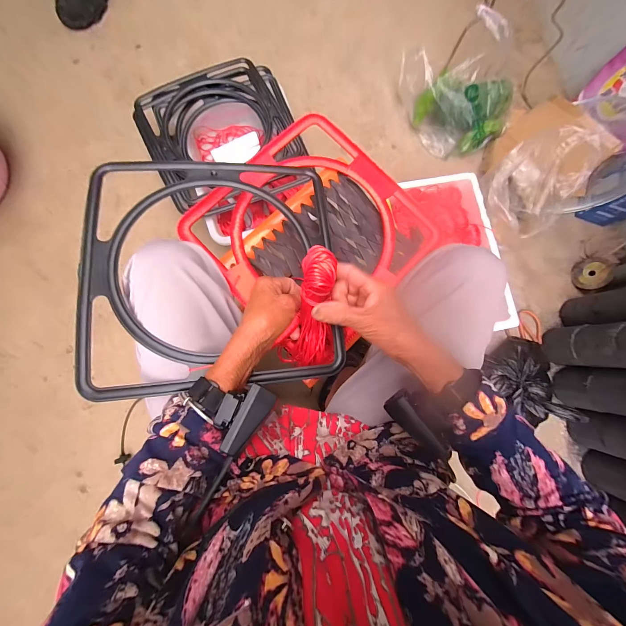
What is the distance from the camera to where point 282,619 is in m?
0.168

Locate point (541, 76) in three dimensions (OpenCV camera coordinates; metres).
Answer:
(0.777, -0.804, 0.970)

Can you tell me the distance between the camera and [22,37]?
820mm

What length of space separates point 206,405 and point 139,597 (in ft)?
0.457

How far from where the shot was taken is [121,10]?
34.51 inches

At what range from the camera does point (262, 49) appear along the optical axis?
34.99 inches

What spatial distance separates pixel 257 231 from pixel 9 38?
106.5 cm

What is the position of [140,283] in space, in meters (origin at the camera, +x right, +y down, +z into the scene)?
(-0.212, -0.036, 0.351)

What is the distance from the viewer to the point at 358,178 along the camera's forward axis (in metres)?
0.499

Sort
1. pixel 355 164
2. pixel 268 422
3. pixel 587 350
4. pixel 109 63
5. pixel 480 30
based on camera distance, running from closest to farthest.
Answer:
pixel 268 422 < pixel 355 164 < pixel 587 350 < pixel 480 30 < pixel 109 63

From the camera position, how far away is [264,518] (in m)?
0.222

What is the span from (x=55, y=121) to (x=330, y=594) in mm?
1199

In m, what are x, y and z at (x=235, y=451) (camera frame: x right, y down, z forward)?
(-0.073, 0.130, 0.267)

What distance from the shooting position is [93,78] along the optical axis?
826mm

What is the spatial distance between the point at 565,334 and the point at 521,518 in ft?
2.167

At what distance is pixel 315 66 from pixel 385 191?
0.691m

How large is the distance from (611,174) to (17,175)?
1.649 metres

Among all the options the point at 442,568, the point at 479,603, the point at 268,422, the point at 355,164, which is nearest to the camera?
the point at 479,603

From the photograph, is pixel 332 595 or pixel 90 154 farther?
pixel 90 154

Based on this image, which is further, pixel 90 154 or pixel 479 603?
pixel 90 154

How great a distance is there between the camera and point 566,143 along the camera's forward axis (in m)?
0.687

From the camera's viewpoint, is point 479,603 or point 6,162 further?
point 6,162

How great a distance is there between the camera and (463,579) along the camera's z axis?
0.174m
